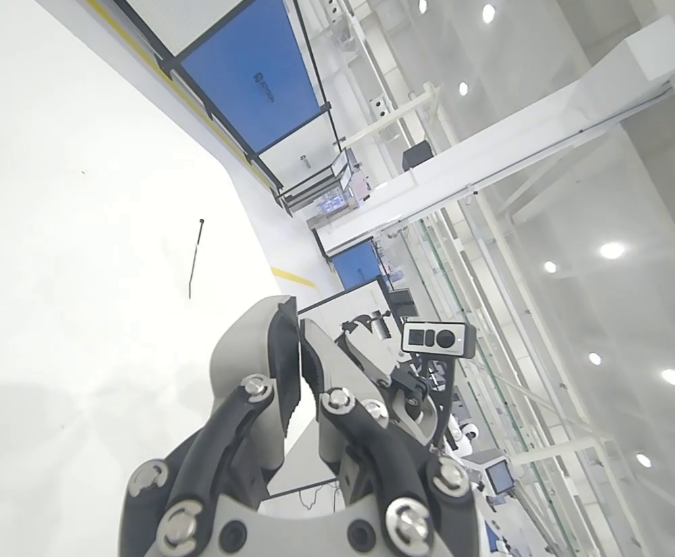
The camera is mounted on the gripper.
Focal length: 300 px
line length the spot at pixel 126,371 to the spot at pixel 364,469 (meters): 0.23
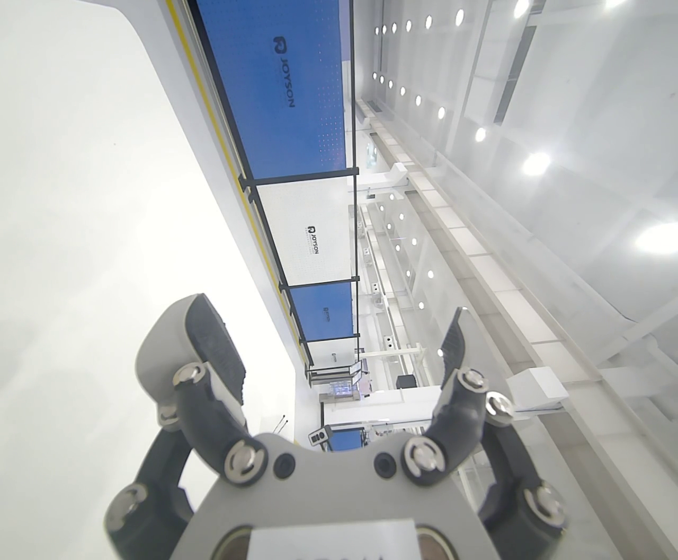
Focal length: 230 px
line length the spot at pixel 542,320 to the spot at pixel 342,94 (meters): 3.64
